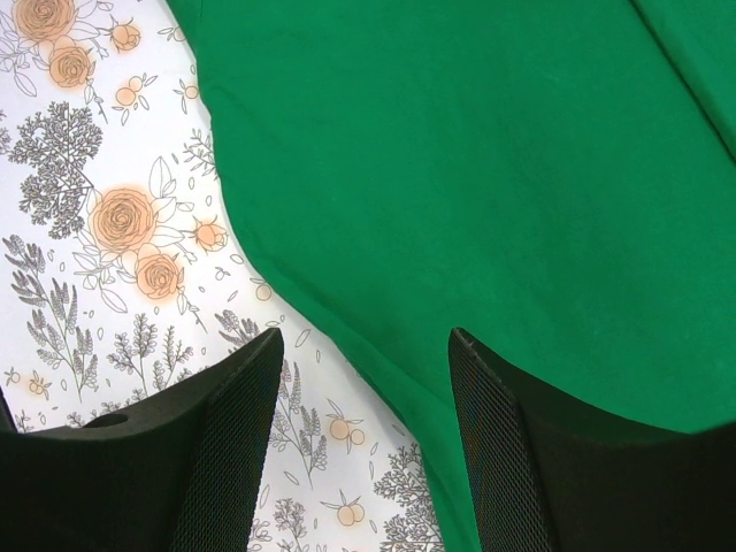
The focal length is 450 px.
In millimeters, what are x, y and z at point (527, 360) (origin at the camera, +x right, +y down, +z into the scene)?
(87, 44, 248)

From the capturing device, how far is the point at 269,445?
0.838ft

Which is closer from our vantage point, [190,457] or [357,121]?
[190,457]

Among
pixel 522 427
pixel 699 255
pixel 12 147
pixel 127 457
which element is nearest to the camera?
pixel 127 457

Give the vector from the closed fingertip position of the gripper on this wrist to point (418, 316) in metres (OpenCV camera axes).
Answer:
(0.029, 0.001, 0.104)

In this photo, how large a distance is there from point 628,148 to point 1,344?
1.266 ft

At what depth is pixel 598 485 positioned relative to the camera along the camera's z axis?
2.08 inches

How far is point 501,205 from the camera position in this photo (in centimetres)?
25.7

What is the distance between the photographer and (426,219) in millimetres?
258

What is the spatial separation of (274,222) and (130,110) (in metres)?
0.118

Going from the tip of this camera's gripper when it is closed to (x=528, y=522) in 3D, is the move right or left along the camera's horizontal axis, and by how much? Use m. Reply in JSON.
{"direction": "right", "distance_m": 0.028}

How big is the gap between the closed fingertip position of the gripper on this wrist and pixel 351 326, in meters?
0.105

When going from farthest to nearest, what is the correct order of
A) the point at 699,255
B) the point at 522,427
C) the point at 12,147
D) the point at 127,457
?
the point at 12,147 > the point at 699,255 > the point at 522,427 > the point at 127,457

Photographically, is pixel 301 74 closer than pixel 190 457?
No

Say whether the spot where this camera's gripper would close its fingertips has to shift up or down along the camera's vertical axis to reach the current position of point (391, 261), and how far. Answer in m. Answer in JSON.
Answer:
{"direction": "up", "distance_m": 0.030}

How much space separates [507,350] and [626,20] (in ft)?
0.671

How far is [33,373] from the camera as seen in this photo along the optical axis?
266mm

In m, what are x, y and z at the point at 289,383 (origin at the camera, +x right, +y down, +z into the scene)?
(-0.045, 0.058, 0.258)

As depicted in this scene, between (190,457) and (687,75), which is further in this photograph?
(687,75)

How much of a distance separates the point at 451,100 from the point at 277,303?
0.510 feet

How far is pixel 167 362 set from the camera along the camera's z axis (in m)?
0.262

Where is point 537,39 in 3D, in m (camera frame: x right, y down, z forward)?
(0.100, -0.142, 0.264)

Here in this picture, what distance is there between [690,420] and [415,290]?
0.163 m

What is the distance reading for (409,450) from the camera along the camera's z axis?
25.1 centimetres

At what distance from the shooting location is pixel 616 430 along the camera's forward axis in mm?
69

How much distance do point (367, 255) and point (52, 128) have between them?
0.213 metres

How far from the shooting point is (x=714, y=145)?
0.827 feet
